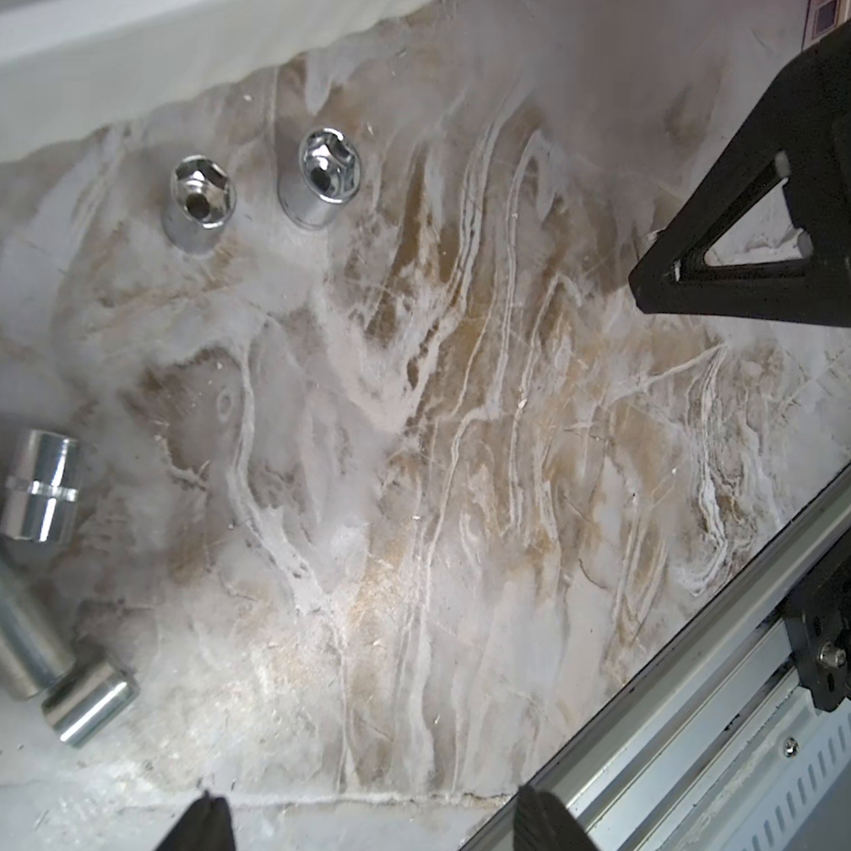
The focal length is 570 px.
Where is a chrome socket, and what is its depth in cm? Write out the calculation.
Pixel: (322, 172)
Edge pixels: (282, 207), (356, 149)
Span in the image = √((356 − 282)² + (207 − 149)²) = 94 px
Actual span ≈ 2.6 cm
Depth = focal length × actual span ÷ span in the image = 570 × 2.6 ÷ 94 = 15.8 cm
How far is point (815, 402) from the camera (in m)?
0.307
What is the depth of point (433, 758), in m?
0.210
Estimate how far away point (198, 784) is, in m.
0.173
